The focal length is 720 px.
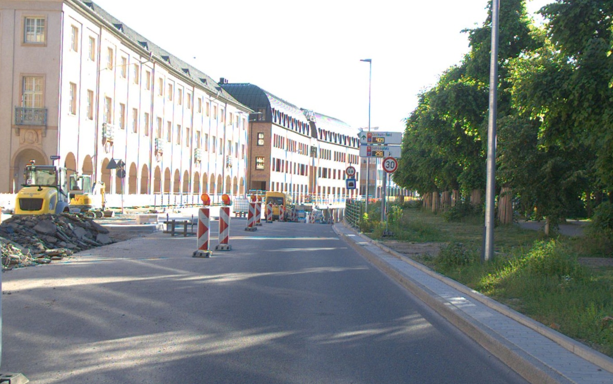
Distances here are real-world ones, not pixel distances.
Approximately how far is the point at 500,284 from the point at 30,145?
134 feet

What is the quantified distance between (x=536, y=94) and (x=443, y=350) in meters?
15.6

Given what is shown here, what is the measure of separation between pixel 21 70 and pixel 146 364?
43922 mm

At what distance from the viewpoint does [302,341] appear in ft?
25.5

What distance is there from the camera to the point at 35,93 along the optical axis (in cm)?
4627

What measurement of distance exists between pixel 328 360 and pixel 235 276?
7.11 metres

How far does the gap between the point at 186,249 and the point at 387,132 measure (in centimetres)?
1374

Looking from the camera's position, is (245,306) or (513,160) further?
(513,160)

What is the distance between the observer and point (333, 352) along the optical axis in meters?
7.28

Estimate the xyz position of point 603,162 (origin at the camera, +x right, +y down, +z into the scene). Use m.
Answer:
(8.89, -0.83, 21.59)

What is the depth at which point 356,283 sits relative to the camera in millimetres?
13268

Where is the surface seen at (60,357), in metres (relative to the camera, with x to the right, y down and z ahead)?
(-2.31, 1.49, 6.77)

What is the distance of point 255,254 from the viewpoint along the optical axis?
19130 mm

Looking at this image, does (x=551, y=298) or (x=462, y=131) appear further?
(x=462, y=131)

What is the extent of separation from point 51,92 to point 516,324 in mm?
42872

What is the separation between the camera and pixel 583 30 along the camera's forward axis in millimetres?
21355

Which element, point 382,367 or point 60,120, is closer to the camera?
point 382,367

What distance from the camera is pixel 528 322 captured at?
8.30 m

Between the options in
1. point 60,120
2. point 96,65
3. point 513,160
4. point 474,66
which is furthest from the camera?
point 96,65

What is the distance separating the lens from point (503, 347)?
7.26 meters

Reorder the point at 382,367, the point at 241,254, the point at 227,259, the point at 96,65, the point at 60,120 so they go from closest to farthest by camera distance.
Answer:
the point at 382,367, the point at 227,259, the point at 241,254, the point at 60,120, the point at 96,65

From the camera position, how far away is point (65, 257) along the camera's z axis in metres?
16.6

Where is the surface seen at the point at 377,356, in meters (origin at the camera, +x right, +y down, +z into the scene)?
(0.70, 1.55, 7.15)
